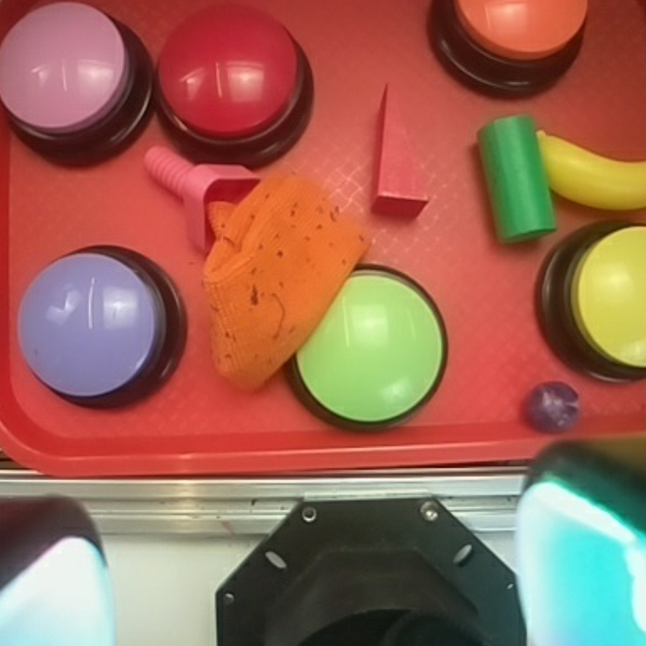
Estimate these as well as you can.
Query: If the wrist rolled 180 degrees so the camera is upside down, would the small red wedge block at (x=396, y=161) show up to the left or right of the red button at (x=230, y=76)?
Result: left
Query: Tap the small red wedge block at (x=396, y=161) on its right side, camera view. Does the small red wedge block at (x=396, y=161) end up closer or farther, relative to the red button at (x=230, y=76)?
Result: closer
